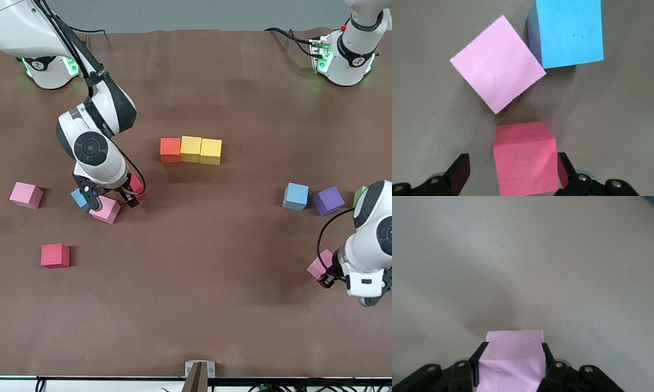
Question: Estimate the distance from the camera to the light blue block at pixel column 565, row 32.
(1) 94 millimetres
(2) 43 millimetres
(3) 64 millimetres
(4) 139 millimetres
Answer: (4) 139 millimetres

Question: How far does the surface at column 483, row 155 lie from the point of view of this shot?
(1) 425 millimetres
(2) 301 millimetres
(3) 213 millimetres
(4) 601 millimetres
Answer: (3) 213 millimetres

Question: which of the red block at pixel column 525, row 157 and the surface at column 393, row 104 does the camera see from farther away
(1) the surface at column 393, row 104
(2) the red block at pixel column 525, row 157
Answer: (1) the surface at column 393, row 104

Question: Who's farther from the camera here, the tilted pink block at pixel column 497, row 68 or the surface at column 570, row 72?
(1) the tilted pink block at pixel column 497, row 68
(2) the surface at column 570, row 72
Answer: (2) the surface at column 570, row 72

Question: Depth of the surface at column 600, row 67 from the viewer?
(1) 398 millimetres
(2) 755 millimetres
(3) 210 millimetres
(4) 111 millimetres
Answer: (3) 210 millimetres

